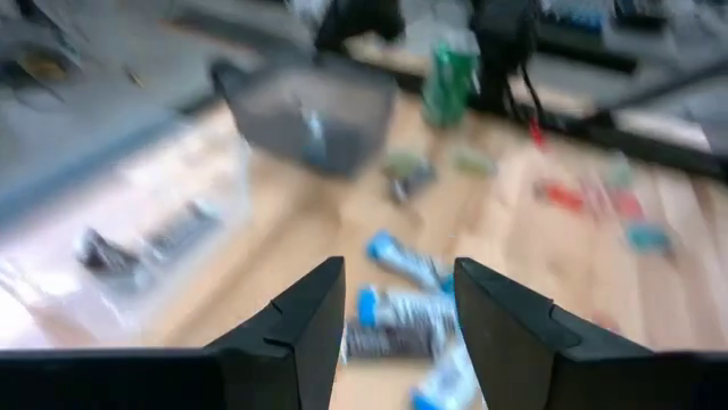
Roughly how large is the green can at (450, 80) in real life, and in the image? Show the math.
Actual size ≈ 13.5 cm
Edges: (440, 126), (463, 30)
Size in pixels = √((463 − 440)² + (126 − 30)²) = 99 px
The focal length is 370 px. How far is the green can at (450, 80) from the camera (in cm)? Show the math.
Distance from the camera = focal length × actual size ÷ size in pixels = 370 × 13.5 ÷ 99 = 50.5 cm
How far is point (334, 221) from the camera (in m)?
0.40
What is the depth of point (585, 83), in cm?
77.3
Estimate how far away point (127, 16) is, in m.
3.21
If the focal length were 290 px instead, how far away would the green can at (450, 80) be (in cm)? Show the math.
Distance from the camera = focal length × actual size ÷ size in pixels = 290 × 13.5 ÷ 99 = 39.5 cm
